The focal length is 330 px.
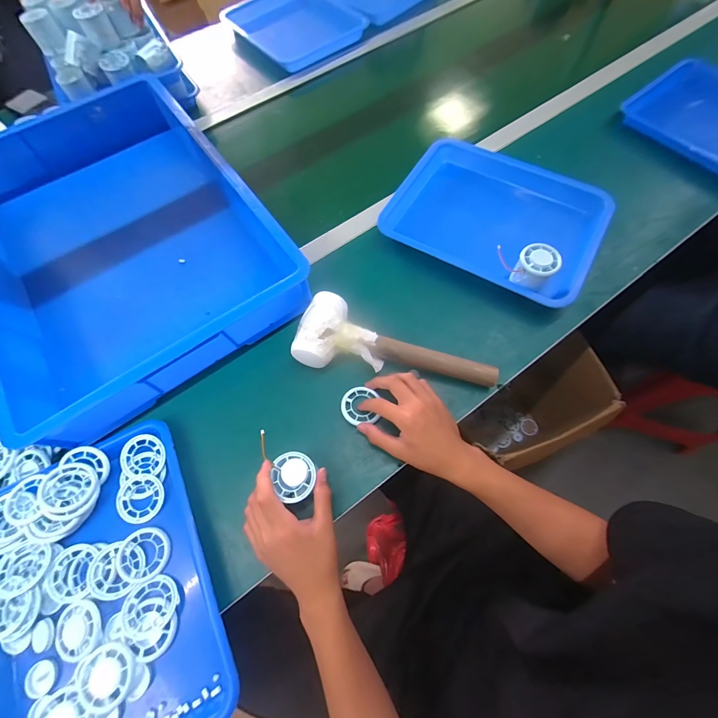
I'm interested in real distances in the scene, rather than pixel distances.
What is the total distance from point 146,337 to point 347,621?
0.483 metres

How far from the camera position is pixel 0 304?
489 mm

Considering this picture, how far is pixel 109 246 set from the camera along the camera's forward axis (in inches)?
23.18

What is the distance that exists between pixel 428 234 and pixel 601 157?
1.333ft

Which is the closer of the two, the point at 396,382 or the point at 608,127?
the point at 396,382

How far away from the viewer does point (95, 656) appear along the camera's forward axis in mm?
358

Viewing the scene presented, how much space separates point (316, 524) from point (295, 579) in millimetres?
59

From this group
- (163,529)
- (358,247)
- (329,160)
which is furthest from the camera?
(329,160)

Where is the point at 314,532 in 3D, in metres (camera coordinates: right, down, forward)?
(-0.049, 0.193, 0.369)

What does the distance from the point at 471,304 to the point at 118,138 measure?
79.7 cm

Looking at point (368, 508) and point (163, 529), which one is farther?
point (368, 508)

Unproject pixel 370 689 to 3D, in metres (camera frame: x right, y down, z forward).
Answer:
(0.012, 0.352, 0.354)

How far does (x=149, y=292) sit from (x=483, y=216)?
66.2 cm

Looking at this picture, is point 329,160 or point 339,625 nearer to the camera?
point 339,625

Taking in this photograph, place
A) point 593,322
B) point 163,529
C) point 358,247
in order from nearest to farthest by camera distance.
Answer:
point 163,529 < point 358,247 < point 593,322

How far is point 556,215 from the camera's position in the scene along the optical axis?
610 mm

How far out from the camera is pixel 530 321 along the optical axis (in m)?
0.498

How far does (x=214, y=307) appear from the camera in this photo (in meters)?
0.540

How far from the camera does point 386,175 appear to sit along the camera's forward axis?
0.644m

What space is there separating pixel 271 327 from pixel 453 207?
481mm

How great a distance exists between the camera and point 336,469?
0.443 metres

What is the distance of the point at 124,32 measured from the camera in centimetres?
66.6

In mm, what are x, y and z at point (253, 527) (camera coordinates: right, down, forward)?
(-121, 194, 382)
